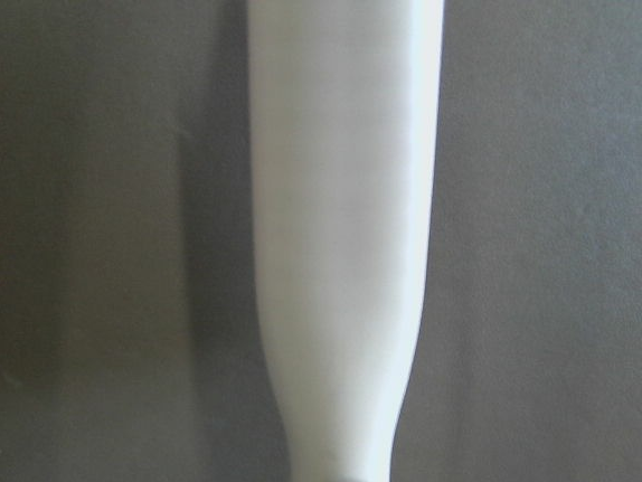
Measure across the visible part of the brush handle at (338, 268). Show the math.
Physical size ~ 4.1 cm
Opposite edges: (256, 268), (425, 268)
Size in the image = 425 - 256 = 169 px
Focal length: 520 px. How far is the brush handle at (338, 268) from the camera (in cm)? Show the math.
Distance from the camera = focal length * physical size / size in the image = 520 * 4.1 / 169 = 12.6 cm
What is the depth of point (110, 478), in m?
0.195
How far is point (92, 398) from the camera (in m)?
0.192
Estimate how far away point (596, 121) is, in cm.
18.5
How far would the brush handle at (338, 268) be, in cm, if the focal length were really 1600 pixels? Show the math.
Distance from the camera = focal length * physical size / size in the image = 1600 * 4.1 / 169 = 38.8 cm
